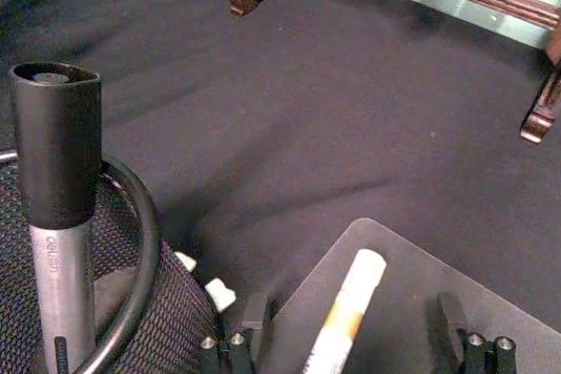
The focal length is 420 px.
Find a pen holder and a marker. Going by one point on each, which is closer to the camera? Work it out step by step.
Pen holder: pixel (140, 270), depth ≈ 10.9 cm
Marker: pixel (338, 321), depth ≈ 18.6 cm
Comparison: 10.9 < 18.6
Answer: pen holder
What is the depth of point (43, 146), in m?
0.108
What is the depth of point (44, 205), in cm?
11.6
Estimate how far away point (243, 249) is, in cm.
21.7
